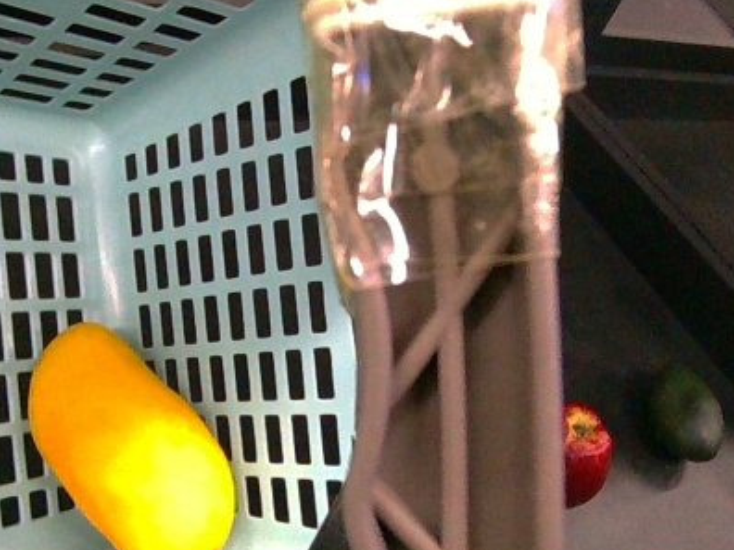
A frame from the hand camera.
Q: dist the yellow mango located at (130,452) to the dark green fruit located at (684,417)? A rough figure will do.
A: approx. 584 mm
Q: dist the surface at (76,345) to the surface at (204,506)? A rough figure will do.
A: approx. 83 mm
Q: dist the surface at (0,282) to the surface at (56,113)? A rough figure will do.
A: approx. 78 mm
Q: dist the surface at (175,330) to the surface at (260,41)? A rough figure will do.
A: approx. 124 mm
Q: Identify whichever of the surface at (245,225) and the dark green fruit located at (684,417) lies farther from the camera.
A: the dark green fruit located at (684,417)
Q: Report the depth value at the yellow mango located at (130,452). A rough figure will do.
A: approx. 265 mm
